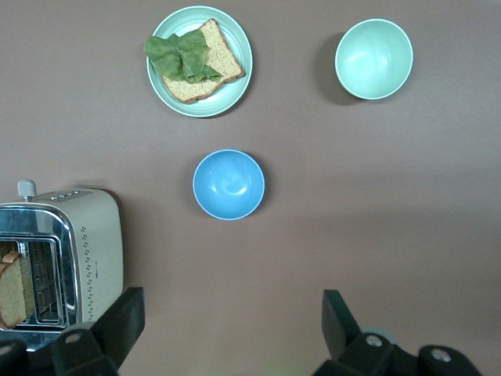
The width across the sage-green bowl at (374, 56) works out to 13.5 cm.
